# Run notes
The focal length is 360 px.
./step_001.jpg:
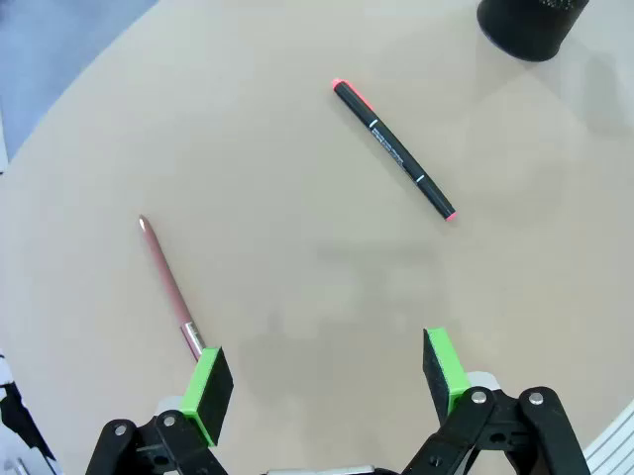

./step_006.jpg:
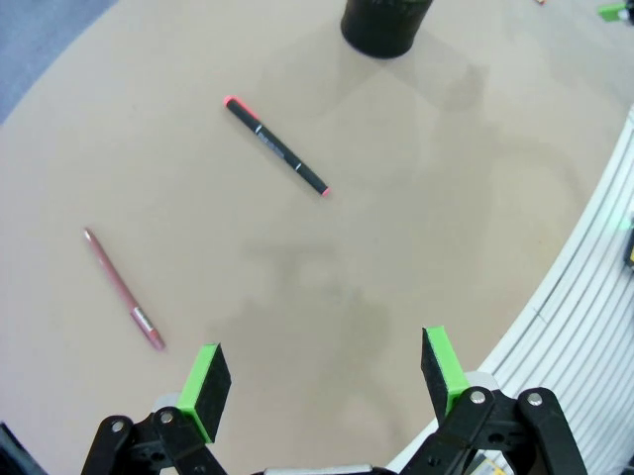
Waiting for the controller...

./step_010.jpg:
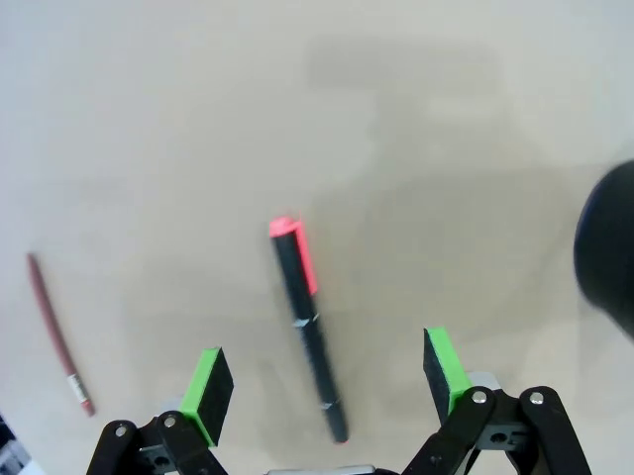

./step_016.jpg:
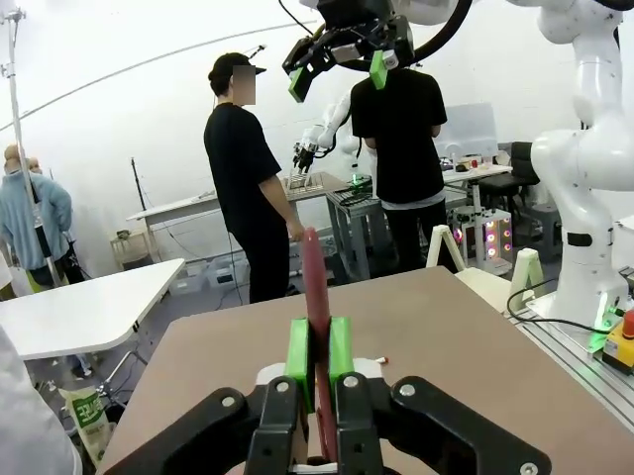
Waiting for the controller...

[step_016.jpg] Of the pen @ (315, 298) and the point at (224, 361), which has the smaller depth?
the pen @ (315, 298)
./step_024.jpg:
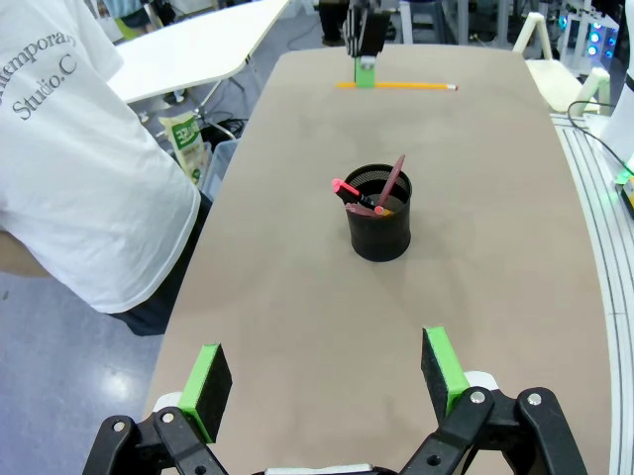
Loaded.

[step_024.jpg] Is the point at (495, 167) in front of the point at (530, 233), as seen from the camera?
no
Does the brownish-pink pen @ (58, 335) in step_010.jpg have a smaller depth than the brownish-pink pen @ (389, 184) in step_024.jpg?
yes
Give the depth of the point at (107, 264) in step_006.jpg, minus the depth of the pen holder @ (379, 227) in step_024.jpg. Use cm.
-10.1 cm
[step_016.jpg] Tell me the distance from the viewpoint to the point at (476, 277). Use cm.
roughly 112.9 cm
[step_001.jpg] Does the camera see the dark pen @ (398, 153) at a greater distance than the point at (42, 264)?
no
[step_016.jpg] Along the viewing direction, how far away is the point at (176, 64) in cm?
roughly 358.5 cm
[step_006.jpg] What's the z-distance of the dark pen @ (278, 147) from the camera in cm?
roughly 32.1 cm
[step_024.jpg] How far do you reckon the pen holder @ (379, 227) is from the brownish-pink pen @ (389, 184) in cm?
roughly 5.0 cm
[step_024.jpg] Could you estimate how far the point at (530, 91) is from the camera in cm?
roughly 60.3 cm
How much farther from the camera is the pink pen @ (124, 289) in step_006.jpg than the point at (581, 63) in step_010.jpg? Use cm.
19.0 cm
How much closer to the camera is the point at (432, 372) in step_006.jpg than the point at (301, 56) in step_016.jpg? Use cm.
26.6 cm
